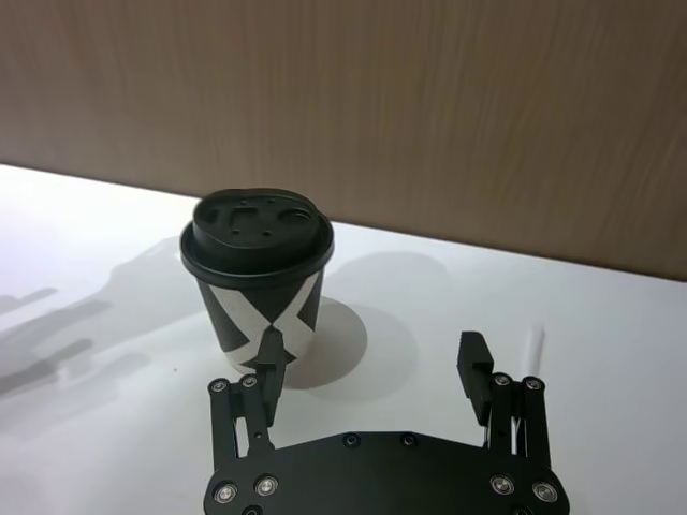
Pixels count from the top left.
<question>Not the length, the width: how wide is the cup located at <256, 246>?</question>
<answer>7.7 centimetres</answer>
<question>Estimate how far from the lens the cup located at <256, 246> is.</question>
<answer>21.0 centimetres</answer>
